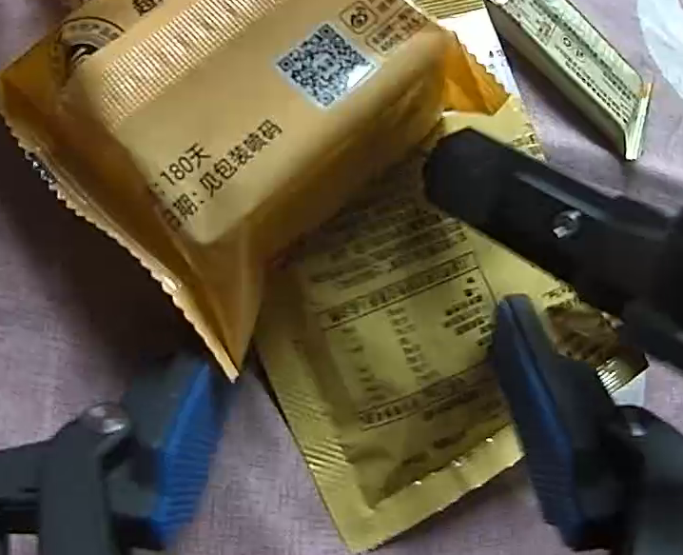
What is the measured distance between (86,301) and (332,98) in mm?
64

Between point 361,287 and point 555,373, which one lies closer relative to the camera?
point 555,373

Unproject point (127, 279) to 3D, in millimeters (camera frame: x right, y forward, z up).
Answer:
(-44, 116, -2)

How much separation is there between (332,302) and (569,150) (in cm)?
10.6

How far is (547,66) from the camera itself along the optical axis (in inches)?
7.05

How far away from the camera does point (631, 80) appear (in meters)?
0.191

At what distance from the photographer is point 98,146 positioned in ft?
0.322

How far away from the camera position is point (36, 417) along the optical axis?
102 millimetres

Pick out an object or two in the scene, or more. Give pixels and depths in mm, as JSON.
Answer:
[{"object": "QR code", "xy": [325, 66], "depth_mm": 102}]

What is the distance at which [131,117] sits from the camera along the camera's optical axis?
0.096m

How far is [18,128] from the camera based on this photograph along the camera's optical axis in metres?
0.100

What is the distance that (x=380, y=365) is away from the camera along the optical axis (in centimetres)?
12.4

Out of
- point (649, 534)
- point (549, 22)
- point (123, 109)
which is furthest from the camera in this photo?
point (549, 22)

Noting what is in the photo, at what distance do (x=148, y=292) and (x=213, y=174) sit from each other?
3.4cm

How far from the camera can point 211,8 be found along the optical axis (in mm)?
101

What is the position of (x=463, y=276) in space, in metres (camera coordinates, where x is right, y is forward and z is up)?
(0.027, 0.127, 0.000)

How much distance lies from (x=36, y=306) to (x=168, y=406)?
0.039m

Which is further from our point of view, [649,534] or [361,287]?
[361,287]
